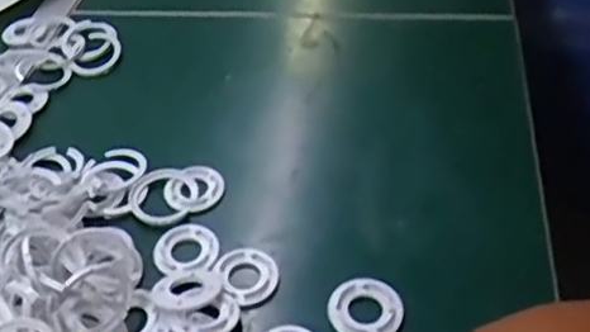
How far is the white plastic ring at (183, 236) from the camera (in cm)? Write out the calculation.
Edge pixels: (153, 250), (219, 250)
True span ~ 4.6 cm
Span in the image = 219 - 153 = 66 px
Focal length ~ 710 px
Distance from the camera = focal length * true span / span in the image = 710 * 4.6 / 66 = 49.5 cm
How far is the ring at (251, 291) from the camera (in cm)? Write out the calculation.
Edge pixels: (234, 250), (262, 301)
True span ~ 3.9 cm
Span in the image = sqrt((262 - 234)**2 + (301 - 250)**2) = 58 px
Distance from the camera = focal length * true span / span in the image = 710 * 3.9 / 58 = 47.7 cm
